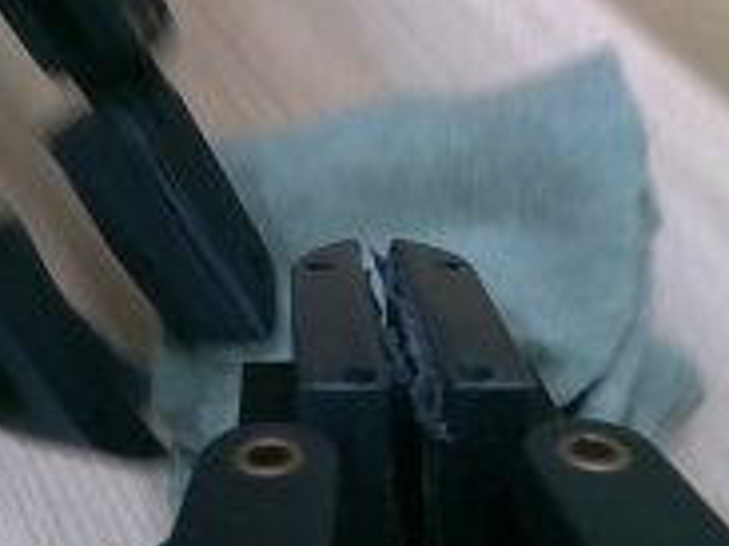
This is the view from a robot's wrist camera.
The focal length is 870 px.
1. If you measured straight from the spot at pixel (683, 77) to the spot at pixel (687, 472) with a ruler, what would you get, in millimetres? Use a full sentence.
The Euclidean distance from the spot at pixel (683, 77) to the spot at pixel (687, 472) measures 75 millimetres.
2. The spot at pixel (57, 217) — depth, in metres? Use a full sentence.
The spot at pixel (57, 217) sits 0.170 metres from the camera.
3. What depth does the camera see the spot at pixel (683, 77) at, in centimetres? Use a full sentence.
Measured from the camera, the spot at pixel (683, 77) is 16.9 centimetres away.
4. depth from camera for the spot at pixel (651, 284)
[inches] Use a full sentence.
From where the picture was taken, the spot at pixel (651, 284) is about 6.0 inches away.
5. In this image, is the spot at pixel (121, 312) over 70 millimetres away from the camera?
yes
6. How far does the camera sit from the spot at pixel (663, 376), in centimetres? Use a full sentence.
The distance between the lens and the spot at pixel (663, 376) is 14.4 centimetres.
